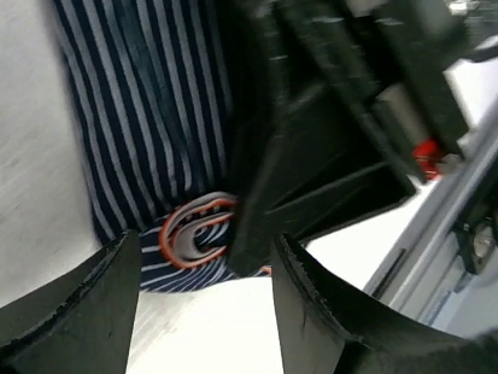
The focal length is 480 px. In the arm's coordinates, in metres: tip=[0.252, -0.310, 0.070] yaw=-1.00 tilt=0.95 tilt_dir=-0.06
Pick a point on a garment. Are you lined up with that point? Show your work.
Garment: at (133, 6)
Spot straight below the gripper: (132, 212)
Gap right in the image ≈ 0.003 m
Gap up in the image ≈ 0.078 m
Image right, in the arm's axes = (cos(yaw), sin(yaw)) = (cos(-1.00), sin(-1.00)) = (0.540, -0.841)
Image up, in the arm's axes = (-sin(yaw), cos(yaw)) = (0.841, 0.540)
Move = gap right · image right + gap up · image up = 0.003 · (0.540, -0.841) + 0.078 · (0.841, 0.540) = (0.067, 0.040) m
New position = tip + move = (0.252, -0.310) + (0.067, 0.040) = (0.319, -0.270) m
Length of the move = √(0.067² + 0.040²) = 0.078 m
Lined up (within 0.02 m)? 0.078 ≥ 0.02, so no
